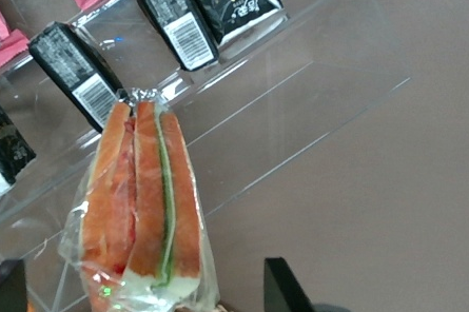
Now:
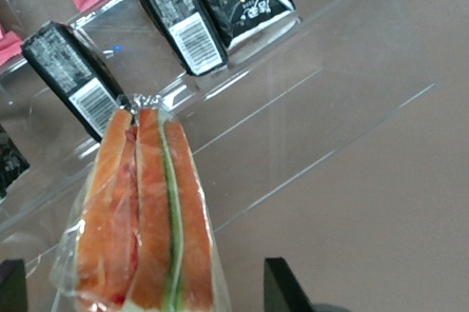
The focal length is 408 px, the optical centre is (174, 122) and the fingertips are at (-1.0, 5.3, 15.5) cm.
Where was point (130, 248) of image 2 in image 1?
[128, 224]
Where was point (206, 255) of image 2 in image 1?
[195, 230]
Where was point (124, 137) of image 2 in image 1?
[123, 128]
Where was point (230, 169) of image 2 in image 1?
[224, 155]
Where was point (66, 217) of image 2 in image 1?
[71, 202]
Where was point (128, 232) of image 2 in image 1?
[126, 210]
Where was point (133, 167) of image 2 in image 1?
[131, 154]
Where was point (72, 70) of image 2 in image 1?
[75, 66]
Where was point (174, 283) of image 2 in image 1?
[166, 253]
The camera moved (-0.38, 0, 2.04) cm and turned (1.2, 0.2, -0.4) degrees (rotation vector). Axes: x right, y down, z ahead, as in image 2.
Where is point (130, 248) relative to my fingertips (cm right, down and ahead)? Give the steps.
Same point in image 1: (128, 224)
Lens distortion: small
With the camera's turn undone = (128, 224) rotated by (-1.2, -0.2, 0.4) degrees = (126, 233)
Disparity in y = 233 − 248 = -15 px
Pixels from centre = 233 − 122 = 111 px
Depth = (focal length × move down − pixels from centre × move ahead) / disparity = (408 × 0 − 111 × 2.04) / (-15) = (0 − 226.44) / (-15) = -226.44 / (-15) = 15.1 cm
Right of the camera = (x − centre x) × depth / focal length = (130 − 174) × 15.1 / 408 = -1.6 cm
Down from the camera = (y − centre y) × depth / focal length = (248 − 122) × 15.1 / 408 = 4.7 cm
From the fingertips = (right, down, depth) − fingertips = (-1.6, 4.7, 15.1) − (-1.0, 5.3, 15.5) = (-0.6, -0.6, -0.4) cm
Would the fingertips close on that exact spot? yes
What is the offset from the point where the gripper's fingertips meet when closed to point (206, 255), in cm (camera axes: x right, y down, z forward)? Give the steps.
Same point in image 1: (195, 230)
Lens distortion: small
With the camera's turn undone = (195, 230) rotated by (-1.2, -0.2, 0.4) degrees = (193, 239)
Disparity in y = 239 − 255 = -16 px
Pixels from centre = 239 − 122 = 117 px
Depth = (focal length × move down − pixels from centre × move ahead) / disparity = (408 × 0 − 117 × 2.04) / (-16) = (0 − 238.68) / (-16) = -238.68 / (-16) = 14.9 cm
Right of the camera = (x − centre x) × depth / focal length = (206 − 174) × 14.9 / 408 = 1.2 cm
Down from the camera = (y − centre y) × depth / focal length = (255 − 122) × 14.9 / 408 = 4.9 cm
From the fingertips = (right, down, depth) − fingertips = (1.2, 4.9, 14.9) − (-1.0, 5.3, 15.5) = (2.2, -0.4, -0.6) cm
Would the fingertips close on that exact spot? maybe
